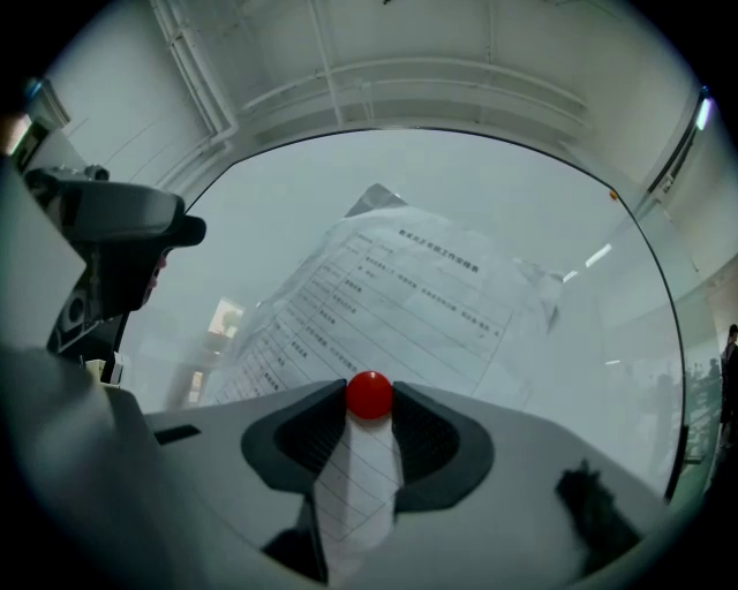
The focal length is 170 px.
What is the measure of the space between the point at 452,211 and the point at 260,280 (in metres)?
0.21

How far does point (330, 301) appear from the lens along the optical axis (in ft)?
0.46

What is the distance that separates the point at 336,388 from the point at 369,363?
0.03m

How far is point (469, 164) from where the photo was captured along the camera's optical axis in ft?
0.66

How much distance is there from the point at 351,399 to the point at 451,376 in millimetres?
67

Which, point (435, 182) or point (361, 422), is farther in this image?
point (435, 182)

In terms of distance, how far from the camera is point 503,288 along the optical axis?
0.400ft

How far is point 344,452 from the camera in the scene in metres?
0.09

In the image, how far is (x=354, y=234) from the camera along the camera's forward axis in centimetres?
16.7

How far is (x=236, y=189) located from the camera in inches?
11.40

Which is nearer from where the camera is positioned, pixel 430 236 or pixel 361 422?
pixel 361 422

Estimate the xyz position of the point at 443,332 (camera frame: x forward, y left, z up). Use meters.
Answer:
(0.117, -0.052, -0.027)

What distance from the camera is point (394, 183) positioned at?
0.639 feet

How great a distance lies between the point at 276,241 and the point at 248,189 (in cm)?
21.6

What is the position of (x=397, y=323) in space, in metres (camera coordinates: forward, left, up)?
(0.125, -0.019, -0.021)

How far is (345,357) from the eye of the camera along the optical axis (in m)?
0.12

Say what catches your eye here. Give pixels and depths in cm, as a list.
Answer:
- magnet (369,394): 9.9 cm
- paper (404,299): 13.1 cm

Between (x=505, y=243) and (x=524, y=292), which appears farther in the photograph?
(x=505, y=243)
